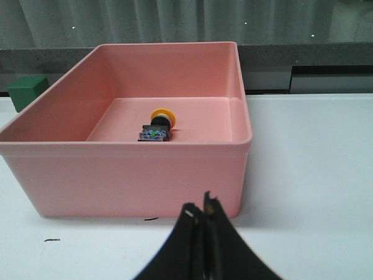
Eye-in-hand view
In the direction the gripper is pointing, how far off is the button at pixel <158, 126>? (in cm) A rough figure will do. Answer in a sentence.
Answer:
In the gripper's forward direction, the gap from the tips to the button at pixel <158, 126> measures 31 centimeters.
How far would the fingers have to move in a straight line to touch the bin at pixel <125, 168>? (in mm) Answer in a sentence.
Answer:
Distance from the claw tips to the bin at pixel <125, 168> is estimated at 180 millimeters.
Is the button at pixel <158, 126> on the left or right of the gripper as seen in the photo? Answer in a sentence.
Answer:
The button at pixel <158, 126> lies to the gripper's left.
